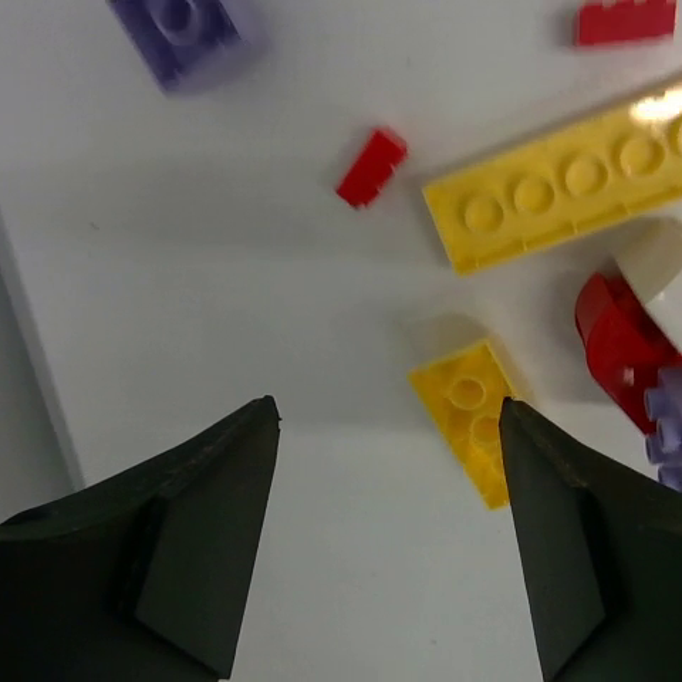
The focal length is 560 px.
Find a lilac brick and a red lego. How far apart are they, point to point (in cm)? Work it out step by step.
Lilac brick: pixel (193, 43), depth ≈ 15.6 cm
Red lego: pixel (382, 155), depth ≈ 16.7 cm
Gap across the image ≈ 6.0 cm
Depth gap = 16.7 − 15.6 = 1.1 cm
Total distance = √(gap across the image² + depth gap²) = √(6.0² + 1.1²) = 6.1 cm
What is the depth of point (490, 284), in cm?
19.3
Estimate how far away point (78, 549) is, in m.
0.06
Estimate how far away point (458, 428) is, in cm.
19.4
